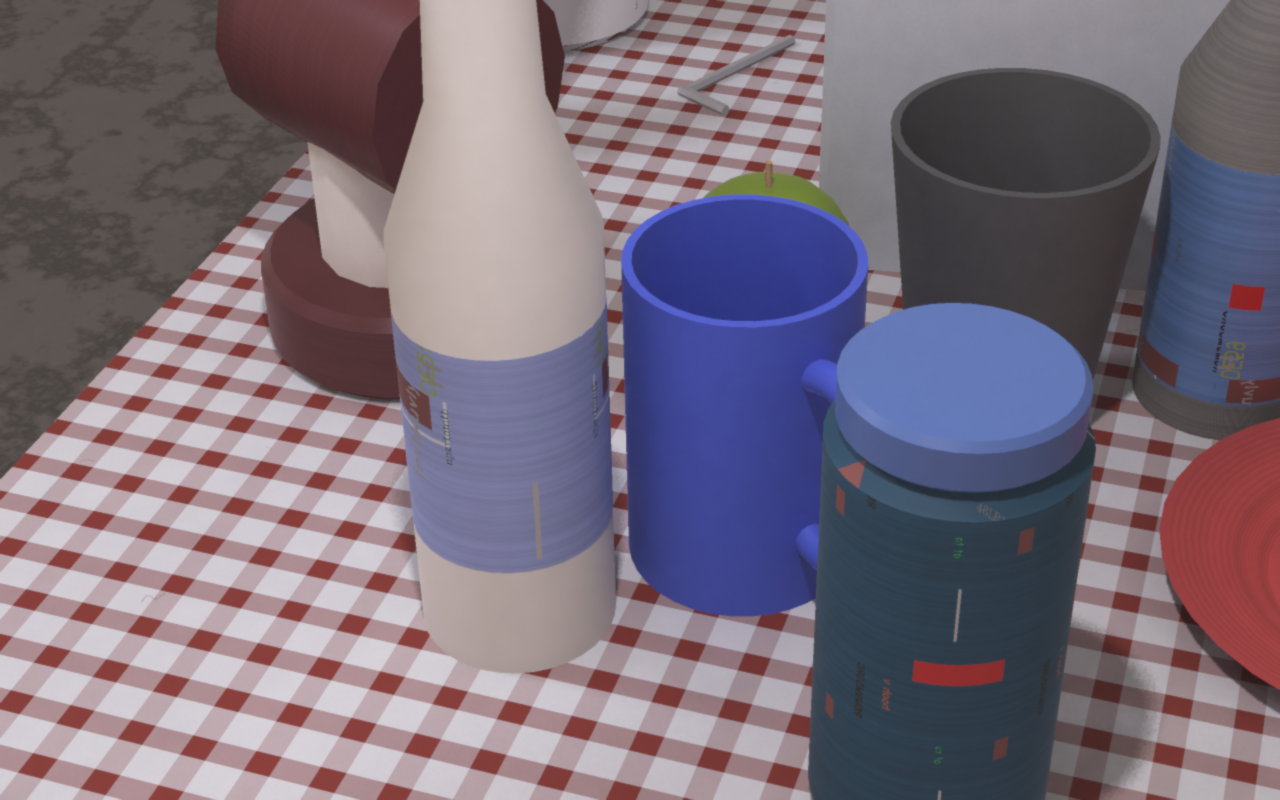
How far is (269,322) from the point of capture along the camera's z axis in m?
0.75

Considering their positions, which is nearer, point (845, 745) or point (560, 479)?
point (845, 745)

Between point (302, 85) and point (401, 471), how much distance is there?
0.13 meters

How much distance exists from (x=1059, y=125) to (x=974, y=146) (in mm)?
29

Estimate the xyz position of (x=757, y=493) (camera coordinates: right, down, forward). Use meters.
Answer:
(0.035, 0.028, 0.607)

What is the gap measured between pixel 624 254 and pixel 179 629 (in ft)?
0.59

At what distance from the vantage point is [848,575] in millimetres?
504

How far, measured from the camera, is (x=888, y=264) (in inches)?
31.12

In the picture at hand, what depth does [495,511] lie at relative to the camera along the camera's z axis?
58.0cm

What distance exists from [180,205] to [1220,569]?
7.060ft

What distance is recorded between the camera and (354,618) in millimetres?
638

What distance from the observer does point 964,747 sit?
1.705ft

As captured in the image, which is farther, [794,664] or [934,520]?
[794,664]

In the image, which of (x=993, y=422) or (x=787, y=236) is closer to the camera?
(x=993, y=422)

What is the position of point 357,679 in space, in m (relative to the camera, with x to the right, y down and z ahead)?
(-0.085, 0.084, 0.616)

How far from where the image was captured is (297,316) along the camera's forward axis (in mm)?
720

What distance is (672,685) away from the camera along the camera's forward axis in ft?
2.01
